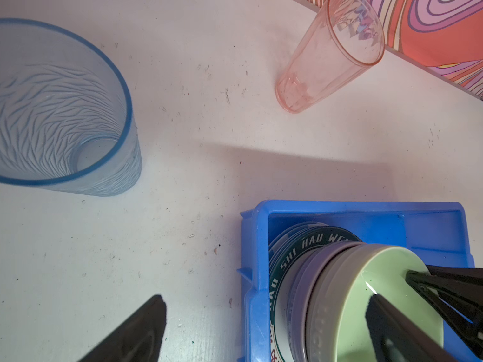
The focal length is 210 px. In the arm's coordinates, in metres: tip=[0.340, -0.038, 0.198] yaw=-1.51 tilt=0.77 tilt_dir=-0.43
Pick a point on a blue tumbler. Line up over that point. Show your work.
Blue tumbler: pixel (43, 108)
Where the gripper would land: (201, 260)
Offset right in the picture ≈ -0.134 m
Offset up in the picture ≈ 0.120 m
Picture right, in the arm's axes = (cos(yaw), sin(yaw)) = (cos(-1.51), sin(-1.51)) = (0.061, -0.998)
Picture up, in the arm's axes = (-sin(yaw), cos(yaw)) = (0.998, 0.061)
Move = offset right × picture right + offset up × picture up = -0.134 × (0.061, -0.998) + 0.120 × (0.998, 0.061) = (0.112, 0.141) m
Target = tip + move = (0.340, -0.038) + (0.112, 0.141) = (0.452, 0.103) m
Distance to move = √(0.112² + 0.141²) = 0.180 m
Already lined up (within 0.02 m)? 0.180 ≥ 0.02, so no
